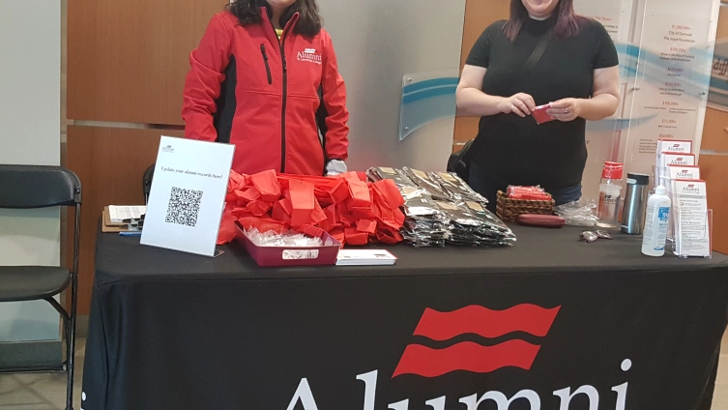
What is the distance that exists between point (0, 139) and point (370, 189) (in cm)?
168

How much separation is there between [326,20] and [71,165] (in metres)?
1.39

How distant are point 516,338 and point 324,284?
0.53 meters

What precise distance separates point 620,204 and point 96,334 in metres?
1.62

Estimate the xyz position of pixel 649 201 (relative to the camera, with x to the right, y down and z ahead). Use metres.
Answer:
(0.79, -0.01, 1.77)

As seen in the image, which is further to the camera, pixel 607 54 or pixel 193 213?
pixel 607 54

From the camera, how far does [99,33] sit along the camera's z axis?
306 centimetres

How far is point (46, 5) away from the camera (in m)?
2.61

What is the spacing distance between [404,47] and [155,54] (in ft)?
4.01

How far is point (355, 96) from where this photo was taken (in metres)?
3.43

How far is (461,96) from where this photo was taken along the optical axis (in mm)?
2547

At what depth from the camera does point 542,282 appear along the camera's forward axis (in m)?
1.61

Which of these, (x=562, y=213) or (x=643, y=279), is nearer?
(x=643, y=279)

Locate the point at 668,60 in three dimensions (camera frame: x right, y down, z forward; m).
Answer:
(1.83, -0.87, 3.84)

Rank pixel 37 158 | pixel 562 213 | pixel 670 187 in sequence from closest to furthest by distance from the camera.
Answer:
pixel 670 187, pixel 562 213, pixel 37 158

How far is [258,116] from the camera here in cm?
252

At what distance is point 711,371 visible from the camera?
191 cm

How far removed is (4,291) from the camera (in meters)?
2.27

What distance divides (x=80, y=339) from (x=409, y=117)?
1.95 metres

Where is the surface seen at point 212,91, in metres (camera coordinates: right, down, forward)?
(-0.57, -0.43, 2.51)

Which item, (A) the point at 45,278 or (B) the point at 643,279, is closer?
(B) the point at 643,279

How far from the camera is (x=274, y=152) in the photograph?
255 centimetres

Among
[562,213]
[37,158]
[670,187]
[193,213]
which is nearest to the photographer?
[193,213]
